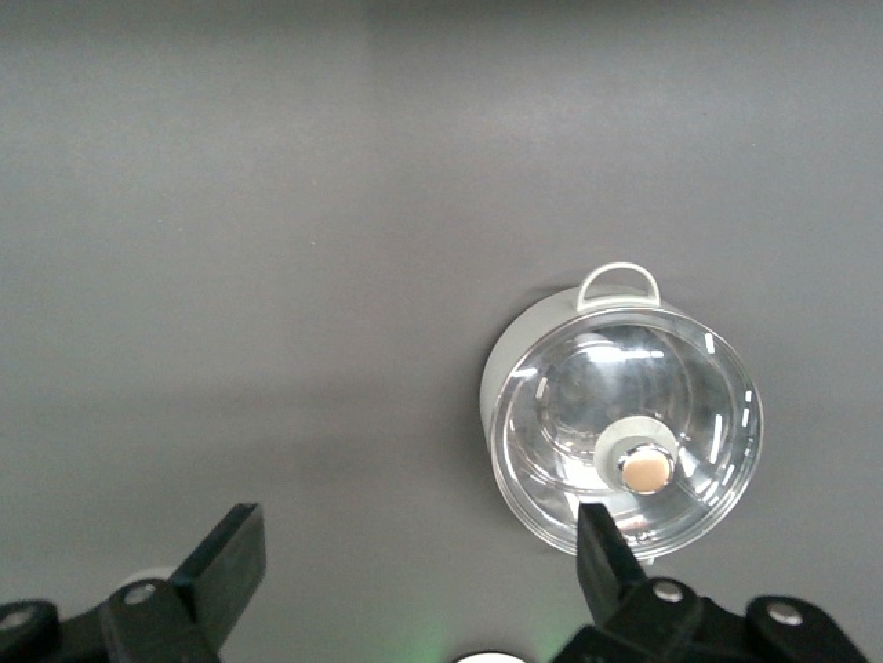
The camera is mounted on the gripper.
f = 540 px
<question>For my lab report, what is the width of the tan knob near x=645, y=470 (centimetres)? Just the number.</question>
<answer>3.9</answer>
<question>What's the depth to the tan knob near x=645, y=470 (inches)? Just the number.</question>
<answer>16.4</answer>
